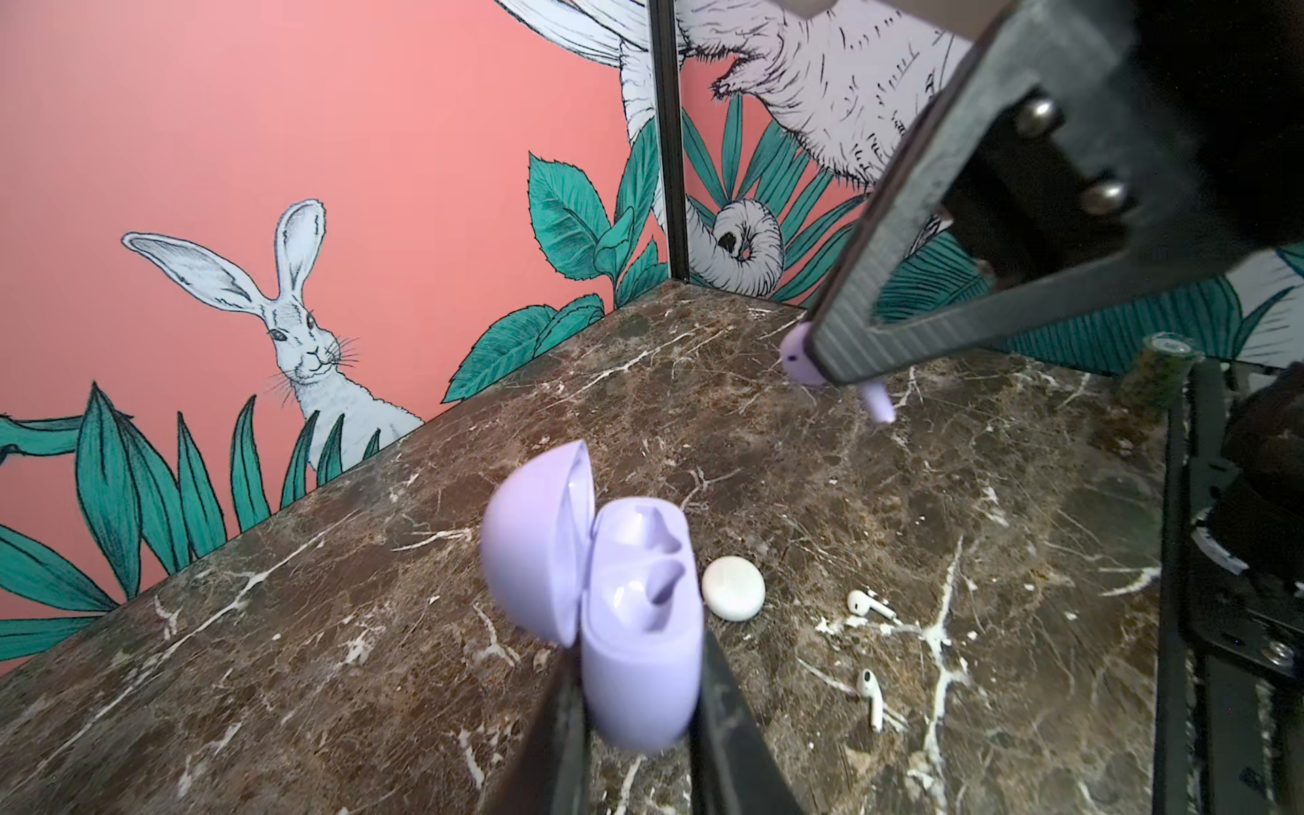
How wide is the lilac charging case @ (591, 578) from the gripper's point of view?
=> 0.030 metres.
How long is the lilac charging case @ (591, 578) from one end to the other?
=> 0.048 metres.
Tell me how far into the scene the lilac charging case @ (591, 578) sits, measured from the camera.
=> 0.078 metres.
